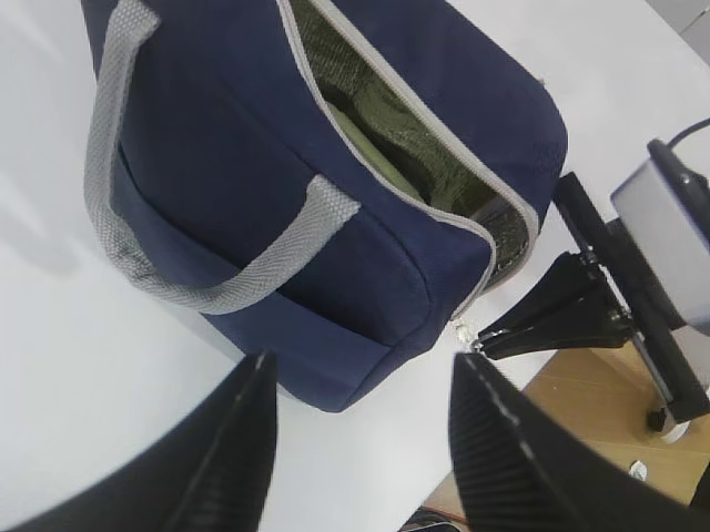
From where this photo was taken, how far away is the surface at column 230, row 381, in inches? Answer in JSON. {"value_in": 4.0}
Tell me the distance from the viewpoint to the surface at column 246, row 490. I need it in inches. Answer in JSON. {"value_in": 3.7}
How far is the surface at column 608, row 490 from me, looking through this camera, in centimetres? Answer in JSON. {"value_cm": 6.9}
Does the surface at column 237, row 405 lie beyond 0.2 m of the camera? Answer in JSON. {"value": false}
